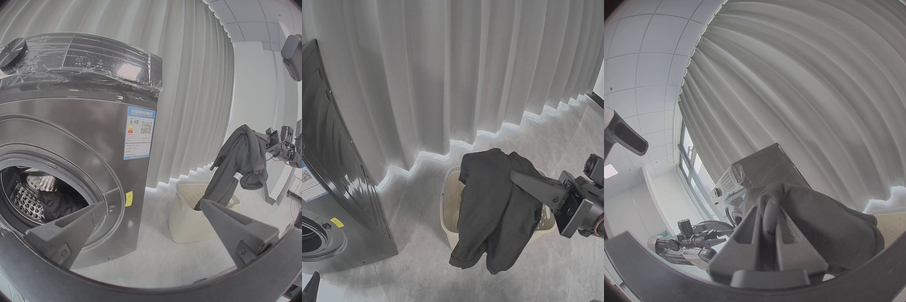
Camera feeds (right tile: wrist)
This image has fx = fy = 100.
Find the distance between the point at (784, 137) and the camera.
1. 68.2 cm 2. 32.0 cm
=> 1
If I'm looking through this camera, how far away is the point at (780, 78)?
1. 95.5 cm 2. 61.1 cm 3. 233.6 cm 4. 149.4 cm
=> 2
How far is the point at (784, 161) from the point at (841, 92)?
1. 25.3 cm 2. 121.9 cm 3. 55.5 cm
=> 3
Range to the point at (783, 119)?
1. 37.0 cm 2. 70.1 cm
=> 2
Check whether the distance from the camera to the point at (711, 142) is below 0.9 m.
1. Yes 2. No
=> 2
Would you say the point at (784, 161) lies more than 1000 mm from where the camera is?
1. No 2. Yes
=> 1
